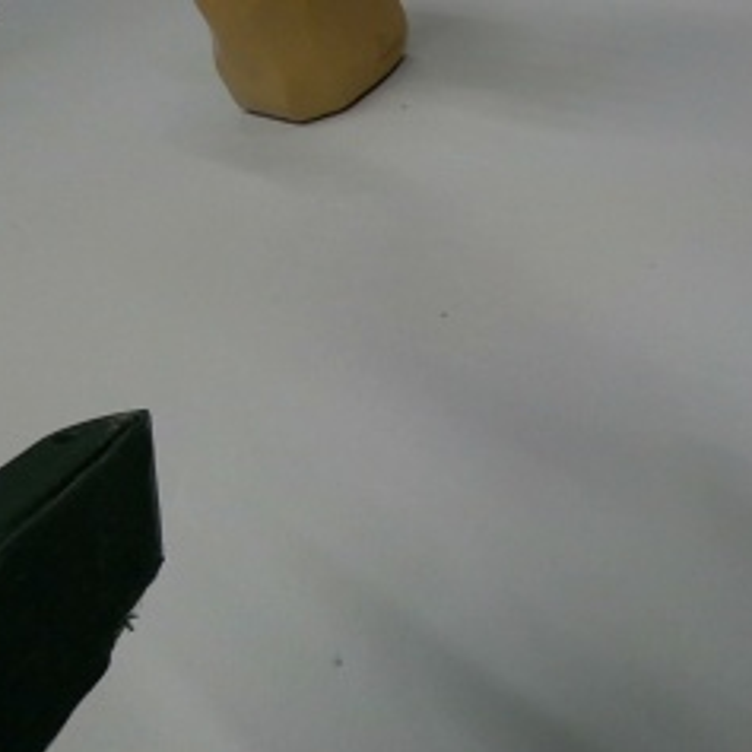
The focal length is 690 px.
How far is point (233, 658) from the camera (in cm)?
14.7
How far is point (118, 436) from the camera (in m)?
0.08
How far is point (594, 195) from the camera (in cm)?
22.2
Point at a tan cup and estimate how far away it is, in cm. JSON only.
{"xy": [306, 52], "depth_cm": 27.1}
